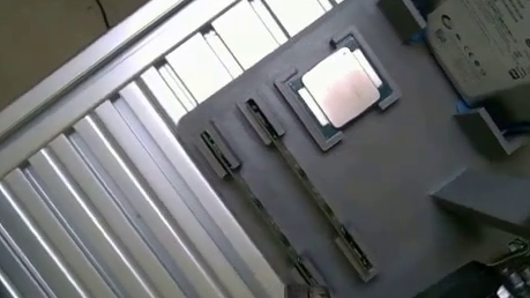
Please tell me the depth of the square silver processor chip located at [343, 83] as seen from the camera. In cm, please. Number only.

29.6

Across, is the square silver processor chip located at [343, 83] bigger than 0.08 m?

No

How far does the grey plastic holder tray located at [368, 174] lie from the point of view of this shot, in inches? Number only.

12.3

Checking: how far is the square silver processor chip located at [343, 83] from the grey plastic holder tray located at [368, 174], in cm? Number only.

6.5

